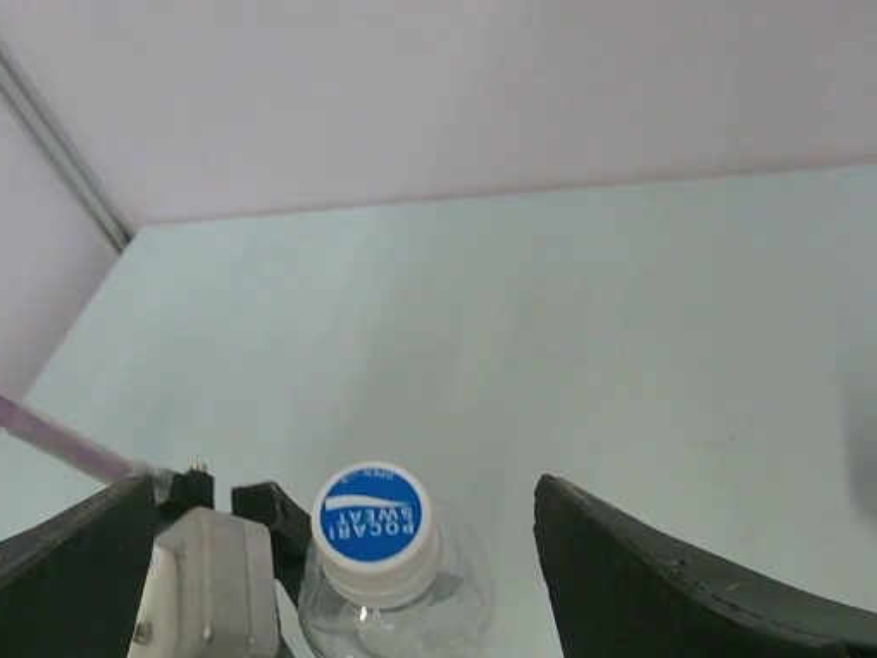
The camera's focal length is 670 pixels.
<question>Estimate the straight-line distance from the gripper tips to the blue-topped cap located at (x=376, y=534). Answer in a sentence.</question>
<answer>The straight-line distance between the gripper tips and the blue-topped cap located at (x=376, y=534) is 1.1 in.</answer>
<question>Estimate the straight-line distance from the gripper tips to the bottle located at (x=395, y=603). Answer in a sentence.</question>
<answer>The straight-line distance between the gripper tips and the bottle located at (x=395, y=603) is 2.1 in.</answer>
